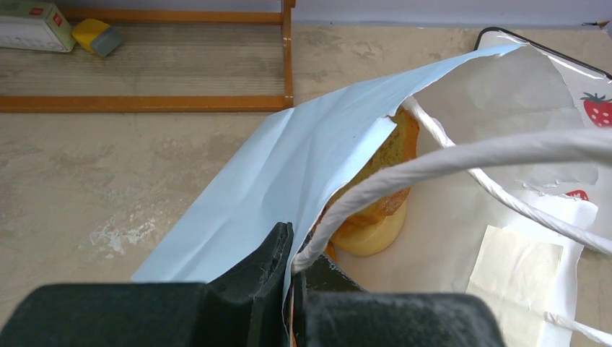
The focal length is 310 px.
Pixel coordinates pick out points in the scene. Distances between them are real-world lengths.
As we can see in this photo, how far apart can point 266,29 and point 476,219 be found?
0.45 metres

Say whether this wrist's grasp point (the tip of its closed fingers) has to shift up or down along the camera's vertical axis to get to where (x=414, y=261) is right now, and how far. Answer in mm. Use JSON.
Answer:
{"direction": "down", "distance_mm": 38}

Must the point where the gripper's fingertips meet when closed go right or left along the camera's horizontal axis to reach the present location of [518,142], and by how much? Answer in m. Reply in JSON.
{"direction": "right", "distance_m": 0.052}

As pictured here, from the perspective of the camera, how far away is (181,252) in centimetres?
28.6

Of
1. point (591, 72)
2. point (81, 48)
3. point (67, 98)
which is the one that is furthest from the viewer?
point (591, 72)

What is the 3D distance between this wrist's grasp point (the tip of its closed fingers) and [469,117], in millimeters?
111

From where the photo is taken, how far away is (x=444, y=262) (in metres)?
0.21

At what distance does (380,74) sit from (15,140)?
50.4 cm

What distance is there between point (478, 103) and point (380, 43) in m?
0.41

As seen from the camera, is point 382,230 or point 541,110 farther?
point 382,230

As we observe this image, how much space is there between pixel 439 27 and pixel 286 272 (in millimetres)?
612

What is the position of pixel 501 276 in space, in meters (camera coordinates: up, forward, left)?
(-0.055, 0.170, -0.106)

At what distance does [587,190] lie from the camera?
17.63 inches

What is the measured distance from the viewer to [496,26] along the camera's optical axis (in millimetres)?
593

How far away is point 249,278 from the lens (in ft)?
0.26

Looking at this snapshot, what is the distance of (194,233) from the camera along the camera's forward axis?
29.6 centimetres

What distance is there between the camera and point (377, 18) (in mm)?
555

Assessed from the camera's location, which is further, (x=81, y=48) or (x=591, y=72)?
(x=591, y=72)

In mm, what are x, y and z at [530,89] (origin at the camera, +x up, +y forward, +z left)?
(42, 148, -106)

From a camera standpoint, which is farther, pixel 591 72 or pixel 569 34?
pixel 569 34

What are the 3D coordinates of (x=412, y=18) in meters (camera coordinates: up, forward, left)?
(0.289, 0.564, -0.187)

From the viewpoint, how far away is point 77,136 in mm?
390

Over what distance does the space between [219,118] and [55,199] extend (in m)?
0.21

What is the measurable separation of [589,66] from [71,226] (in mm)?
827

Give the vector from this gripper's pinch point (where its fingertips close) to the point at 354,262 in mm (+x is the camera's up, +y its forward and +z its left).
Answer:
(-48, 115, -45)

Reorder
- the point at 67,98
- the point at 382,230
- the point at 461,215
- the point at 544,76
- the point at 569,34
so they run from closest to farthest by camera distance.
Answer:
the point at 544,76 → the point at 461,215 → the point at 382,230 → the point at 67,98 → the point at 569,34

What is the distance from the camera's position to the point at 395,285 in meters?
0.23
